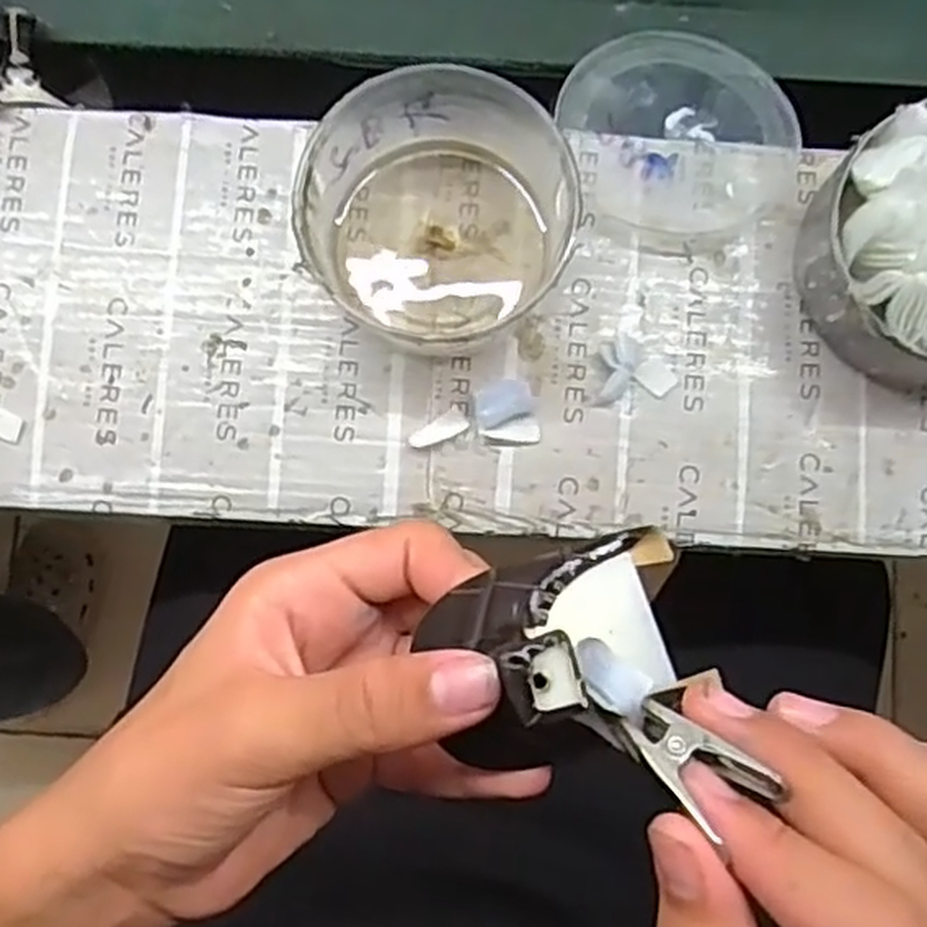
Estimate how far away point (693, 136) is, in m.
0.446
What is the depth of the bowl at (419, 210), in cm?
41.0
